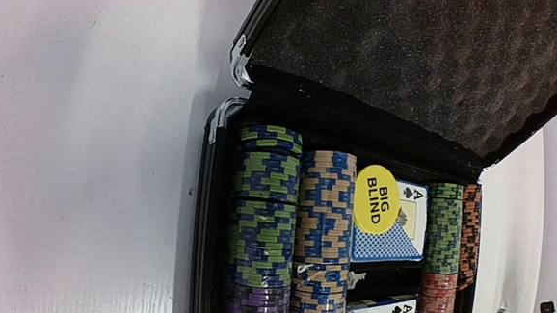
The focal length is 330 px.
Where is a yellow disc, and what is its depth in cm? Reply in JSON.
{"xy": [376, 193], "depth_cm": 22.7}
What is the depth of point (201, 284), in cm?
15.7
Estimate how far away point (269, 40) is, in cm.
16.0
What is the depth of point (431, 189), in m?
0.277
